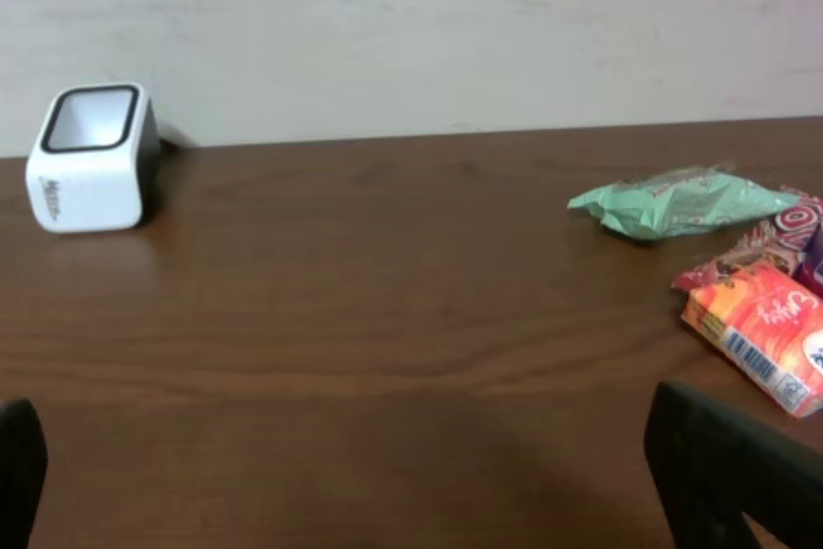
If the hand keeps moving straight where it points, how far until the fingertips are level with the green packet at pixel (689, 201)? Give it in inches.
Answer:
roughly 12.0 inches
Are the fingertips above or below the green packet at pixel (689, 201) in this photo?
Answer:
below
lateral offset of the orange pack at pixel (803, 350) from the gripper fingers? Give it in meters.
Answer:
right: 0.230 meters
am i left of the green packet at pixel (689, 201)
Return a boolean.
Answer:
true
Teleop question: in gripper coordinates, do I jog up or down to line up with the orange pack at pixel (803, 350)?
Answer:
down
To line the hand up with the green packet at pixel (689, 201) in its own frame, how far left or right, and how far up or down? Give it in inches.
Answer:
right: 9.5 inches and down: 3.2 inches
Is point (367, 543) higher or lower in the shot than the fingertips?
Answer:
lower
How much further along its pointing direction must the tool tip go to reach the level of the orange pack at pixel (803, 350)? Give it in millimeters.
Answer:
roughly 169 millimeters
